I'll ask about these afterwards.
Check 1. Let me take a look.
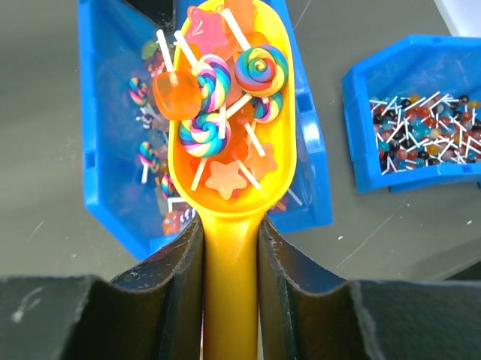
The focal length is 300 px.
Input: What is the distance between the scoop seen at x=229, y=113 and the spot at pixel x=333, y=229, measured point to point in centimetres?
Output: approximately 27 centimetres
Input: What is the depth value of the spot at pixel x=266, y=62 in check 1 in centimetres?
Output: approximately 13 centimetres
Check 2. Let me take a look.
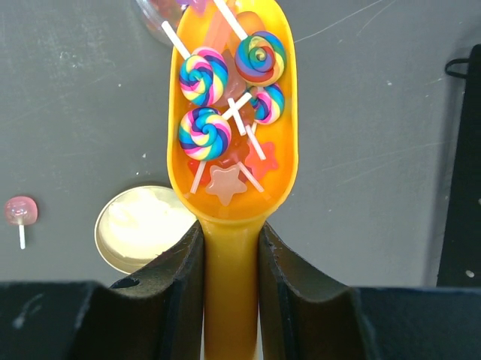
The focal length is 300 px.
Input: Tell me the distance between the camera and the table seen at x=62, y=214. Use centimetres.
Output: approximately 23 centimetres
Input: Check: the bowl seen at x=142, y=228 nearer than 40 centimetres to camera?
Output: yes
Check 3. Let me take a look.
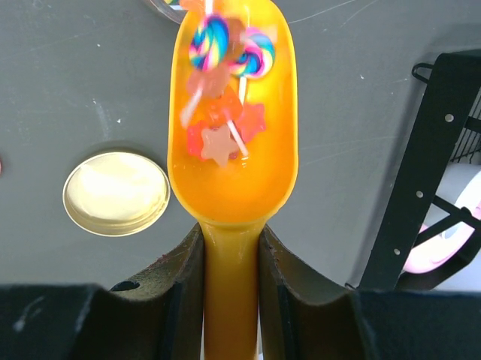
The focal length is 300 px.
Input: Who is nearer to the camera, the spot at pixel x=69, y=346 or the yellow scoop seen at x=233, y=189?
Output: the spot at pixel x=69, y=346
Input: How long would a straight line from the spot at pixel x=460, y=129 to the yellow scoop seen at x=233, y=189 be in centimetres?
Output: approximately 29 centimetres
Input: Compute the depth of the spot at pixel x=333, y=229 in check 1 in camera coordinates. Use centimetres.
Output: approximately 36 centimetres
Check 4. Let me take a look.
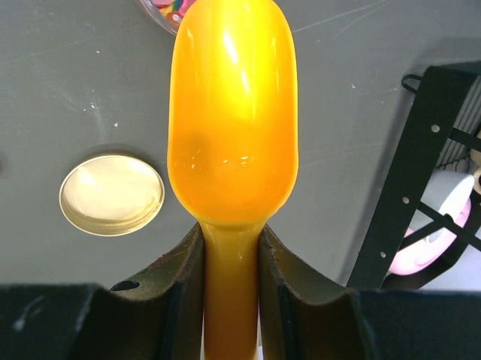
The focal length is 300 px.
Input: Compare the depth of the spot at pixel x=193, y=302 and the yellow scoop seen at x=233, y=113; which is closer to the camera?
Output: the spot at pixel x=193, y=302
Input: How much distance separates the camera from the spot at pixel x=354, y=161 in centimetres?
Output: approximately 38 centimetres
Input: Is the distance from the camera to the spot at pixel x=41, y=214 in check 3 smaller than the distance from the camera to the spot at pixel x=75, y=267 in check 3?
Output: yes
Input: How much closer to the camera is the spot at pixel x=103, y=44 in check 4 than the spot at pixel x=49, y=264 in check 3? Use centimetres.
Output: 7 centimetres
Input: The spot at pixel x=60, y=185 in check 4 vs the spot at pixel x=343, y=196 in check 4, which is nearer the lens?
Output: the spot at pixel x=60, y=185 in check 4
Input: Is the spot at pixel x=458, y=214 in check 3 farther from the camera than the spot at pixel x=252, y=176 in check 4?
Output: yes
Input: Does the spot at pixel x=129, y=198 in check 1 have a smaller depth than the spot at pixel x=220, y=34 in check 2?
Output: no
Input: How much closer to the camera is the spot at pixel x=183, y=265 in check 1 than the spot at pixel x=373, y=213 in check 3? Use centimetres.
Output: 36 centimetres
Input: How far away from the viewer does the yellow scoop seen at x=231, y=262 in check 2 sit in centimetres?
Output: approximately 12 centimetres
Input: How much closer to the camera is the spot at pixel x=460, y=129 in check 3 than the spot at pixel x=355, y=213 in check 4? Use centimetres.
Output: 15 centimetres
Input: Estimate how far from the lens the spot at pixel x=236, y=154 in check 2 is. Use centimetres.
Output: approximately 13 centimetres
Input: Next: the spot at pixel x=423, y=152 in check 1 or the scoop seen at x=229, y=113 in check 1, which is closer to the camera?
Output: the scoop seen at x=229, y=113 in check 1
